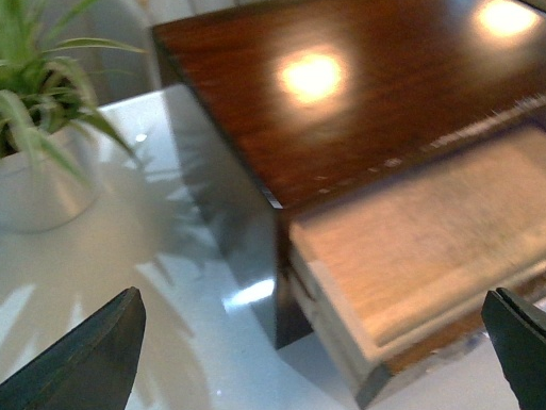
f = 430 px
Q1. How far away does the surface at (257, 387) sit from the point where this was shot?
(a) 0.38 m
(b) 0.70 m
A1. a

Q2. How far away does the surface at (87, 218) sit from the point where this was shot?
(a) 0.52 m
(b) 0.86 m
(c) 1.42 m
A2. a

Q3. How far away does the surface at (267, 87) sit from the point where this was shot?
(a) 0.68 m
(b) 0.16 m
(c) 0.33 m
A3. c

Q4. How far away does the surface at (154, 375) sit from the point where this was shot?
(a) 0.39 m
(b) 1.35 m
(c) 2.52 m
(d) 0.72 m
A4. a

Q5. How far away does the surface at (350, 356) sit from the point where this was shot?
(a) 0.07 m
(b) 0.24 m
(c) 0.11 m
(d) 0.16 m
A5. b

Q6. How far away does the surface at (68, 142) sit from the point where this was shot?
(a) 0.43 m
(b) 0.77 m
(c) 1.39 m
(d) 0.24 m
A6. a

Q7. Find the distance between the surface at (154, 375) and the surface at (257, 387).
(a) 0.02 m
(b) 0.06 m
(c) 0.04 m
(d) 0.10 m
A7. d

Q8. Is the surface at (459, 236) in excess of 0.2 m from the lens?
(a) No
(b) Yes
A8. b

